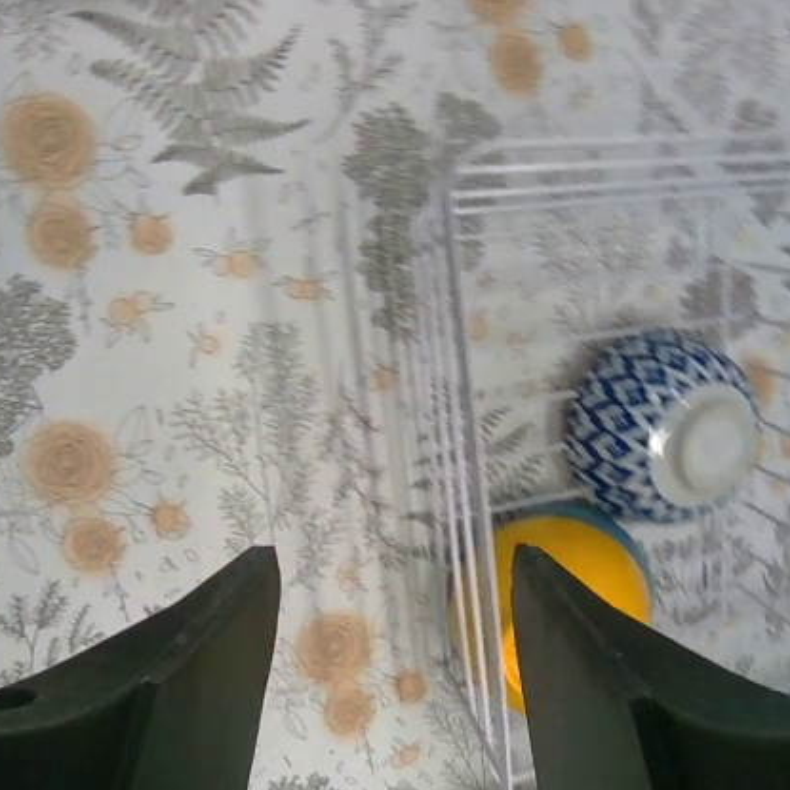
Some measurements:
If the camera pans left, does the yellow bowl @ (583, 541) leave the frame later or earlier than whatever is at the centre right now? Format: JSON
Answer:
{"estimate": "earlier"}
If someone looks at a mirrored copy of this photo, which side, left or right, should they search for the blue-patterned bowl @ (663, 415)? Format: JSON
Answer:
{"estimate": "left"}
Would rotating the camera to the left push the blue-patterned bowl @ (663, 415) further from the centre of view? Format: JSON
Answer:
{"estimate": "yes"}
